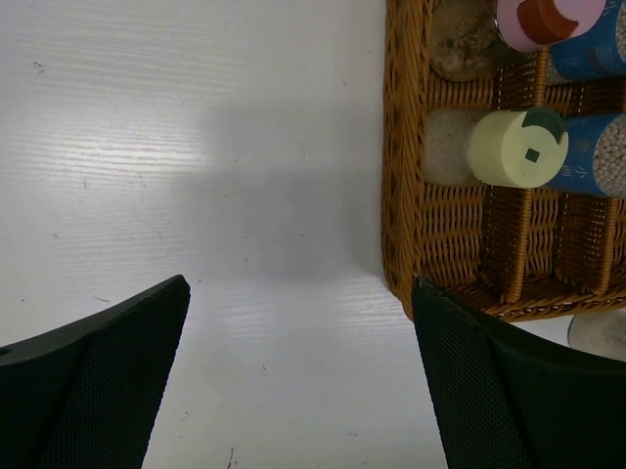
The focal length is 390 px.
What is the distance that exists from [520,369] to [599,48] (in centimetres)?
28.6

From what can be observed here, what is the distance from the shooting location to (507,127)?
0.712ft

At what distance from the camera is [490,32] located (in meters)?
0.30

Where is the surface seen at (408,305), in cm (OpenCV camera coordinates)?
(7.2, 5.1, 28.9)

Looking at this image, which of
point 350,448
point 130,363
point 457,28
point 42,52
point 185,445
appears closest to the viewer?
point 130,363

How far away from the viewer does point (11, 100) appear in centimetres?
25.6

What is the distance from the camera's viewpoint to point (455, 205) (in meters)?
0.34

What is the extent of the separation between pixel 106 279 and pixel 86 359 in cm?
23.8

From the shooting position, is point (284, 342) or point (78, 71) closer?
point (78, 71)

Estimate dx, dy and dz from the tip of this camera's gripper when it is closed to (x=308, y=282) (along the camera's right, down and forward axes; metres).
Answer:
(0.002, 0.022, 0.184)

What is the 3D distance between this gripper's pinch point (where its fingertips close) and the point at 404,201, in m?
0.15

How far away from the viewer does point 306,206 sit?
0.32 meters

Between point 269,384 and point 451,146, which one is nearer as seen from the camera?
point 451,146

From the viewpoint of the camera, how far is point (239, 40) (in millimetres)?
279

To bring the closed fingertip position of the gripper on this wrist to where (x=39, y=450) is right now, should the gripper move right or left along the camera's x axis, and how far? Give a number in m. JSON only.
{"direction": "left", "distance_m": 0.046}

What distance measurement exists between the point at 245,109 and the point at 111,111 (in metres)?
0.10

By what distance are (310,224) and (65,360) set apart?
25.3 cm

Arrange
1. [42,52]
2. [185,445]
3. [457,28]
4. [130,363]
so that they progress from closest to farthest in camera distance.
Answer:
[130,363] < [42,52] < [457,28] < [185,445]

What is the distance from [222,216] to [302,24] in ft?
0.52

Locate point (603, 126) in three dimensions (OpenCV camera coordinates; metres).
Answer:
(0.197, -0.076, 0.258)

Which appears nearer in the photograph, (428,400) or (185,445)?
(185,445)

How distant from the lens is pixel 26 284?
0.927ft

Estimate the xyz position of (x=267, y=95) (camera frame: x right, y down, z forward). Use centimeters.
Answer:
(-3.5, -10.9, 29.2)

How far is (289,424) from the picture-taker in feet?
1.19

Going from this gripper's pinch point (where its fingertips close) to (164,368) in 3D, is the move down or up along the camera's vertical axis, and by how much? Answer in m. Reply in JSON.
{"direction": "down", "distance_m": 0.027}

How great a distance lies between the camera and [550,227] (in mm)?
370

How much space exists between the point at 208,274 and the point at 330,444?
212 millimetres
